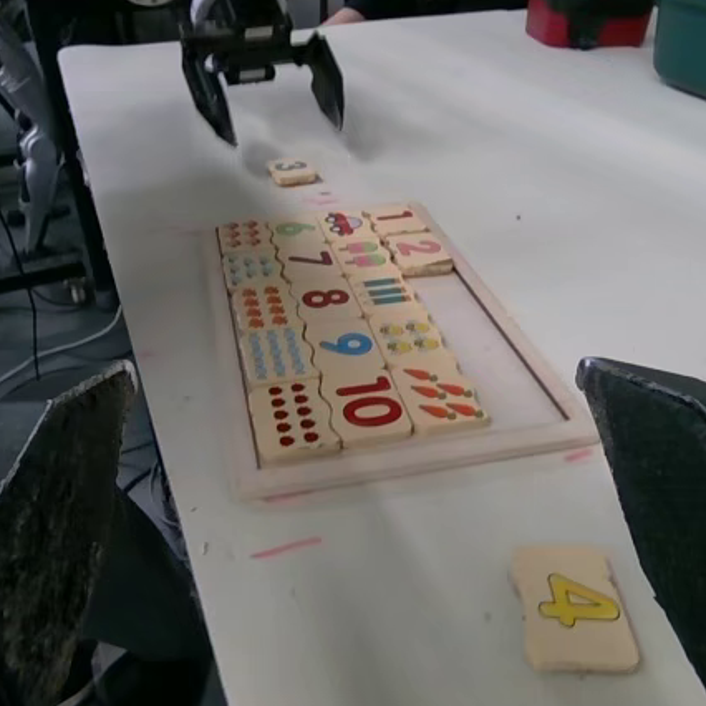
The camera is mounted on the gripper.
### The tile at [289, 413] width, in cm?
~2.8 centimetres

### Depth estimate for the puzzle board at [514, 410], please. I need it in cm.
~23.8 centimetres

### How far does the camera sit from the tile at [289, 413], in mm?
~238 millimetres

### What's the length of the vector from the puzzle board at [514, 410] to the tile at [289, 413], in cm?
~8.3 centimetres

